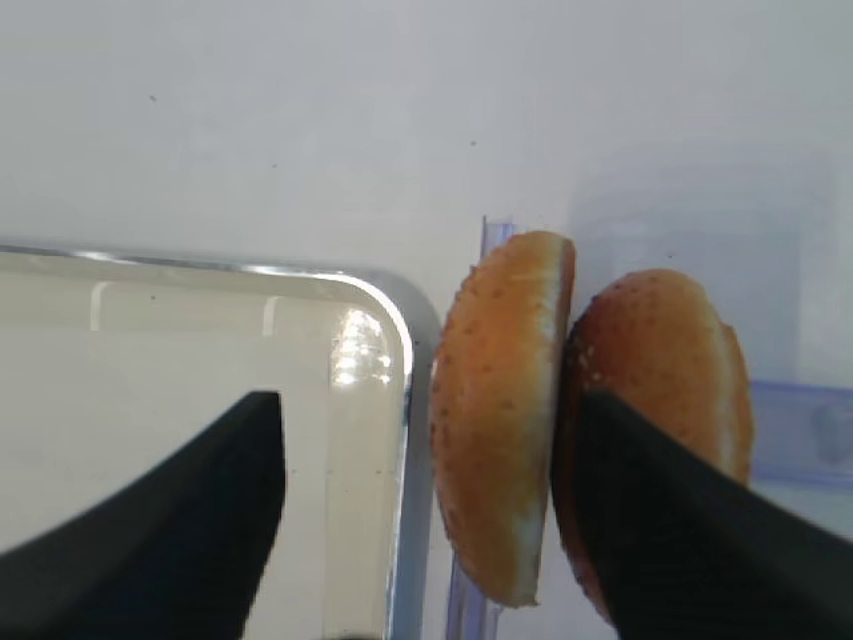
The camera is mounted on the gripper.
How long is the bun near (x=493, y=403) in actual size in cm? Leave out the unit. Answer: 7.9
